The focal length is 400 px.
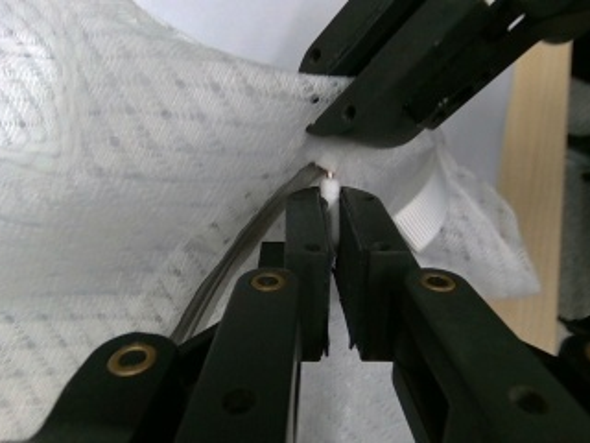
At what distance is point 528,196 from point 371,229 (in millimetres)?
142

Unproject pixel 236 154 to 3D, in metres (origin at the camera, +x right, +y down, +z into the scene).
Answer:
(-0.015, -0.017, 0.102)

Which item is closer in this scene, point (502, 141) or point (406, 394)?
point (406, 394)

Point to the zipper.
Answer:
(235, 264)

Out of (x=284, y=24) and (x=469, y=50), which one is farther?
(x=284, y=24)

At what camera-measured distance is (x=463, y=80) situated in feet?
0.262

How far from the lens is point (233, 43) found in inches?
6.92

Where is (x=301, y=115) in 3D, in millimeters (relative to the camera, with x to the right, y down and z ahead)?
(2, -25, 93)

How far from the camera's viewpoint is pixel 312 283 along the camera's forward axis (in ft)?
0.213

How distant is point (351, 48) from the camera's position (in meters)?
0.089

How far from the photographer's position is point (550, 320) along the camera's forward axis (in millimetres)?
156

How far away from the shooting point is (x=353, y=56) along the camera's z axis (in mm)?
90

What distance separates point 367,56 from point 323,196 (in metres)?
0.034

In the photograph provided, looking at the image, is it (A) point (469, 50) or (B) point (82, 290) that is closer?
(A) point (469, 50)

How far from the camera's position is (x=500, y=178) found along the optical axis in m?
0.178

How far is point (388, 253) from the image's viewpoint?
2.45 inches

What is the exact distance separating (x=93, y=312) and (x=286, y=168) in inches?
2.67
